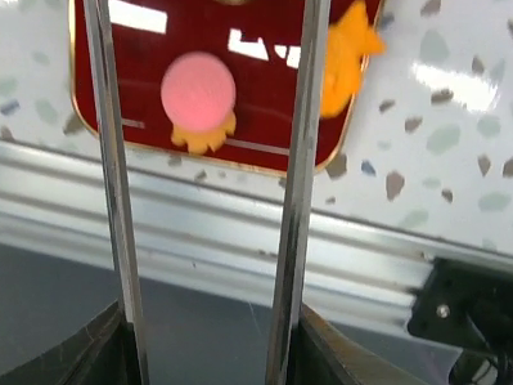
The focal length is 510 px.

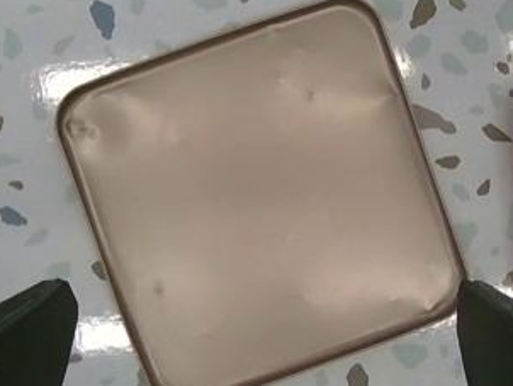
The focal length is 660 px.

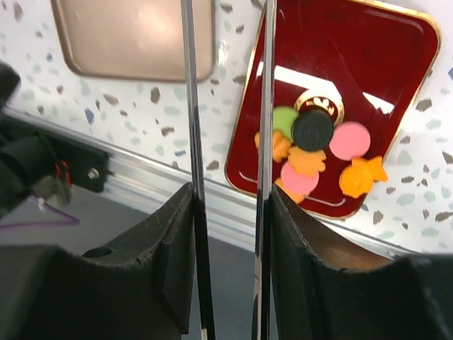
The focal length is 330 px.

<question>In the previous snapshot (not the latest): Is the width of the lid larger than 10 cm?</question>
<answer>Yes</answer>
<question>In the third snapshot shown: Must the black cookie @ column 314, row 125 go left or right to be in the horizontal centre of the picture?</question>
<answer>left</answer>
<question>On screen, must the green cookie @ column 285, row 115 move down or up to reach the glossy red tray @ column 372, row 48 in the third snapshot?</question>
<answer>up</answer>
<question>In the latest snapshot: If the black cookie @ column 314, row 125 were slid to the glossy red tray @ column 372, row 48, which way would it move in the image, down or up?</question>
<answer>up</answer>
